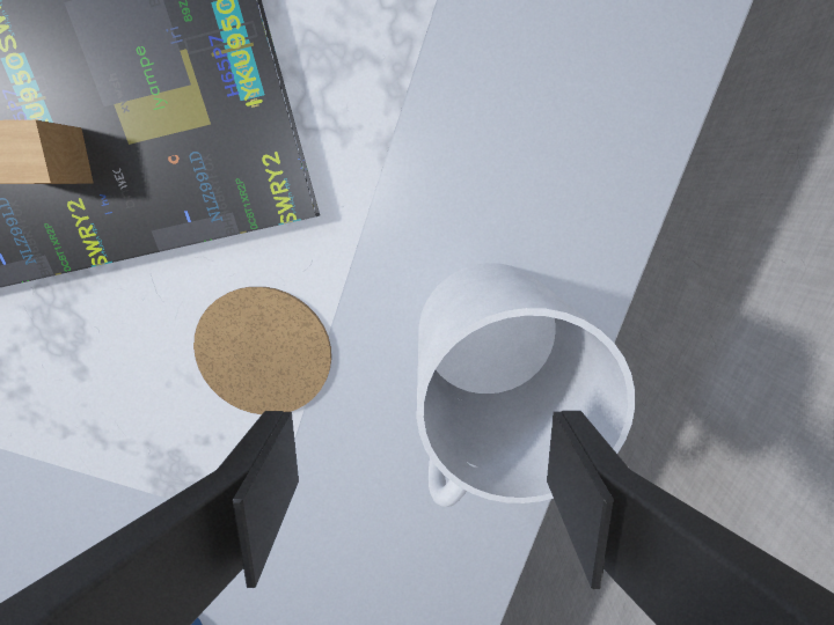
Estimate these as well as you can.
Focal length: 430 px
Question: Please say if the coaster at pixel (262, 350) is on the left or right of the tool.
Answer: Left

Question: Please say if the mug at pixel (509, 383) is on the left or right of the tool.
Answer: Right

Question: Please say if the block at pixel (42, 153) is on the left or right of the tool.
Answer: Left

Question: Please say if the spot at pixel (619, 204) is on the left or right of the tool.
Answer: Right

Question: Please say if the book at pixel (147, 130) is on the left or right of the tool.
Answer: Left

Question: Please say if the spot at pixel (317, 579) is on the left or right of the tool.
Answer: Left

